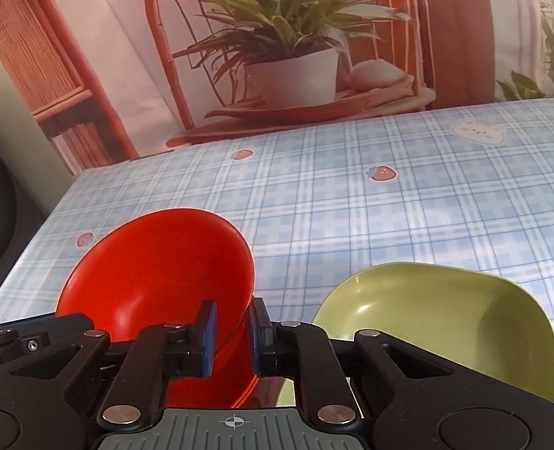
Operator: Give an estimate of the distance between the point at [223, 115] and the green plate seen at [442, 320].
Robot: 51.6 centimeters.
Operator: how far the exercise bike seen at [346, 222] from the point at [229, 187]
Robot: No exercise bike in this image.
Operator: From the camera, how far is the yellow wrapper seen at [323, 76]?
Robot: Can't see any yellow wrapper.
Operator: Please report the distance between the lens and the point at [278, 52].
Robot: 52.8 centimeters.
